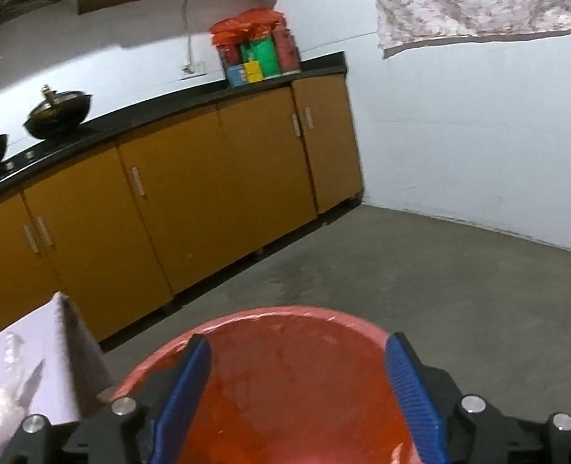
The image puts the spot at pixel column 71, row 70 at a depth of 4.2 feet.
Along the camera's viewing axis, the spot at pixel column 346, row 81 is 5.3 feet out.
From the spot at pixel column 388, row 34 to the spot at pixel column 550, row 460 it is 5.4 feet.
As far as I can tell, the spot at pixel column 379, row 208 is 5.9 feet from the camera.
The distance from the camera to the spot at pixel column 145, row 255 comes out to 3.9 feet.
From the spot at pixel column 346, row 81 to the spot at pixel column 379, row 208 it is 2.4 feet.
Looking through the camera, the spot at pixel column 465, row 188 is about 4.4 feet away.
